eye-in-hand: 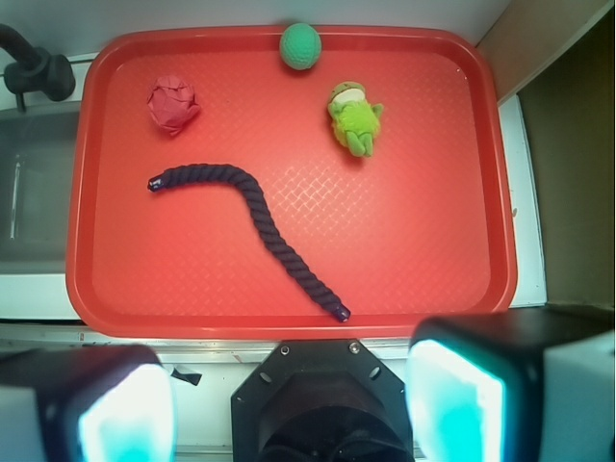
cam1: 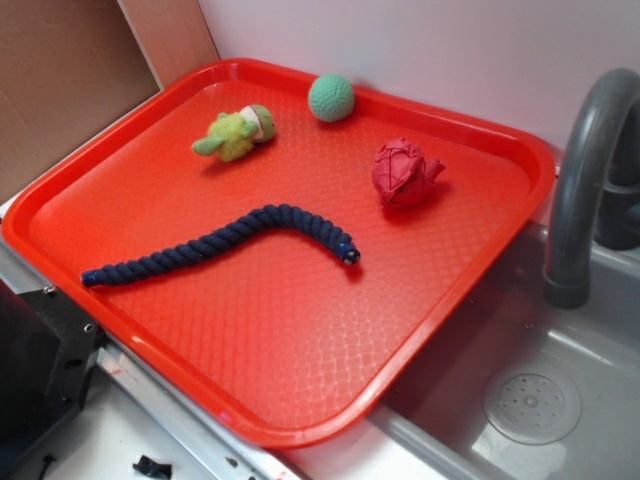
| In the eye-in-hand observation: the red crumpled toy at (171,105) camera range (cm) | 28 |
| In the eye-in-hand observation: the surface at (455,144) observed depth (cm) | 31 |
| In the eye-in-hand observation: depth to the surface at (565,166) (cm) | 28 |
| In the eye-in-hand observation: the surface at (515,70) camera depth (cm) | 28 |
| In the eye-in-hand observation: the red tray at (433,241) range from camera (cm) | 30 |
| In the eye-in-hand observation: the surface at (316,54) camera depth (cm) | 30 |
